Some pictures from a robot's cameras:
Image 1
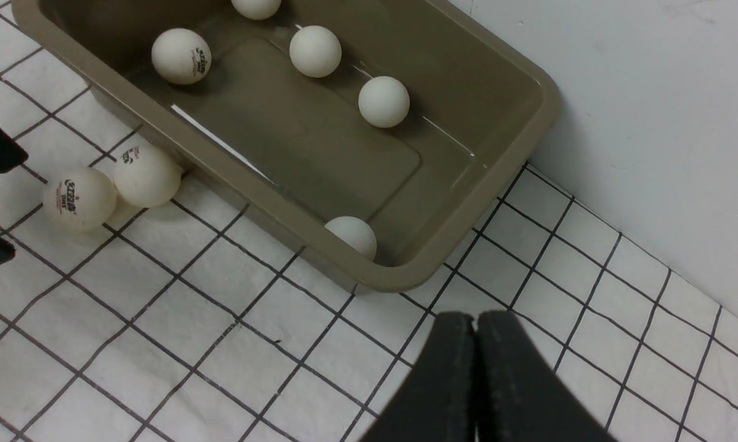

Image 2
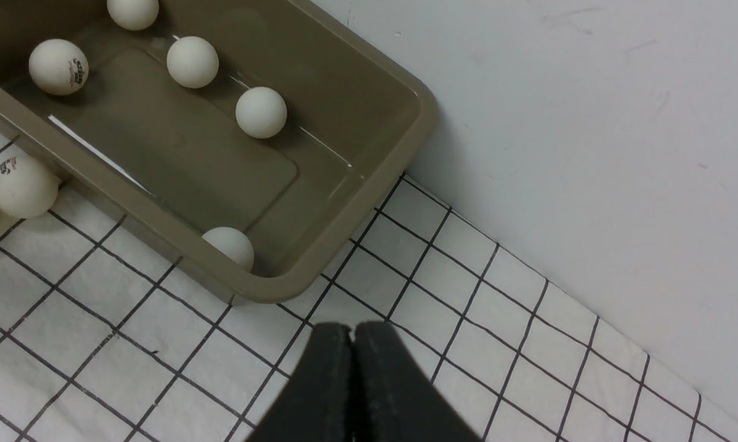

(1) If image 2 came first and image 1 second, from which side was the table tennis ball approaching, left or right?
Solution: Left.
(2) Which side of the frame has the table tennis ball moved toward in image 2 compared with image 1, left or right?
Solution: Left.
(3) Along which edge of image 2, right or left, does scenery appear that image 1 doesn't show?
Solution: Right.
